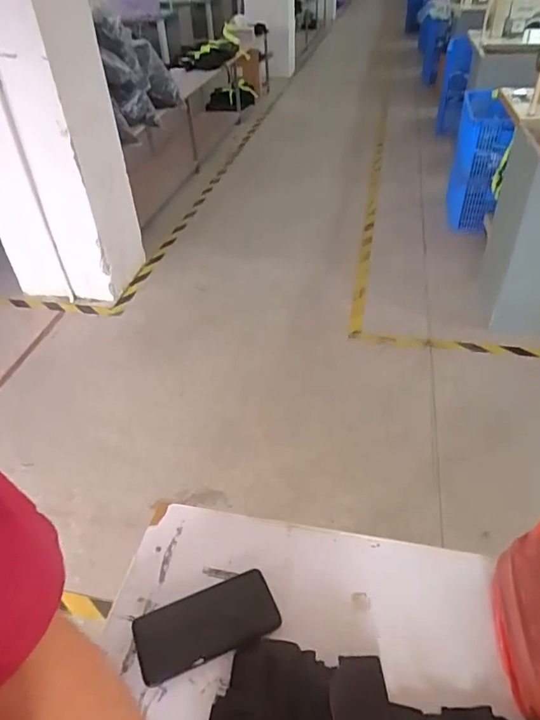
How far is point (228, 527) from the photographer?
711 millimetres

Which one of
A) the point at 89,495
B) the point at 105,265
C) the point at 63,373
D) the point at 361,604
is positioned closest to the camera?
the point at 361,604

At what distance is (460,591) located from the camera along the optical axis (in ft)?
2.068

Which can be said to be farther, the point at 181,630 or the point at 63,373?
the point at 63,373

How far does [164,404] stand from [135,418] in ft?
0.565

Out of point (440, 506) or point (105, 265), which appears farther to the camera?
point (105, 265)

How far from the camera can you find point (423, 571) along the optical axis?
0.656 m

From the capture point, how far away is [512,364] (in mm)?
2130

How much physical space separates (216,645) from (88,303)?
7.240 feet

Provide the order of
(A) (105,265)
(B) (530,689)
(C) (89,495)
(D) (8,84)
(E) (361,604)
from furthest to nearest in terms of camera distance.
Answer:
(A) (105,265) → (D) (8,84) → (C) (89,495) → (E) (361,604) → (B) (530,689)

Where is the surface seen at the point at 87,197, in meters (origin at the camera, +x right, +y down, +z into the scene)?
(-0.814, -0.726, 2.250)

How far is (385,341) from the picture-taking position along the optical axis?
7.633ft

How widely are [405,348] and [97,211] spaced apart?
152.4 cm

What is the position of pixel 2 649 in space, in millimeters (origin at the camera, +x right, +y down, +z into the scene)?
(-151, 164, 285)

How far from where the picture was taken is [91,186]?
7.216 ft

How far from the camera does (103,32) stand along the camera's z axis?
2095mm

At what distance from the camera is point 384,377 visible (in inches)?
88.94

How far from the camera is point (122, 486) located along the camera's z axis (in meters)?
1.684

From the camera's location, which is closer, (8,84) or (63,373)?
(8,84)

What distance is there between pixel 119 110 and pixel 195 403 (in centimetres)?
153.0

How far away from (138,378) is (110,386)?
0.451ft

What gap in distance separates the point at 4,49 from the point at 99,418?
1353 mm

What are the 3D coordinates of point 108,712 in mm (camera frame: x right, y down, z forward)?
(-103, 224, 321)
